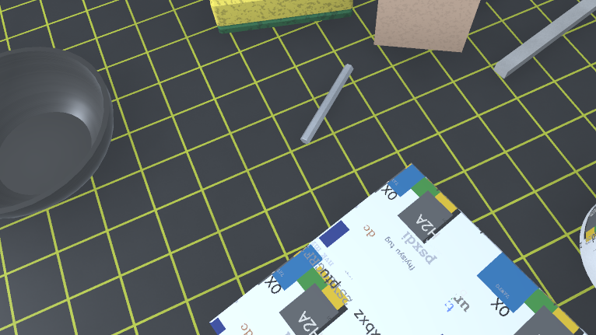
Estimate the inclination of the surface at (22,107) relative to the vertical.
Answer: Approximately 54°.
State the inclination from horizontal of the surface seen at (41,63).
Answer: Approximately 71°.
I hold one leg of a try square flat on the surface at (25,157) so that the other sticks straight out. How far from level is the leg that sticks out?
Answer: Approximately 90°.
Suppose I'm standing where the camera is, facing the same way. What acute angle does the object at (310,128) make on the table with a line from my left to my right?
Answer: Approximately 61°.
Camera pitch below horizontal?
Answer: Approximately 63°.
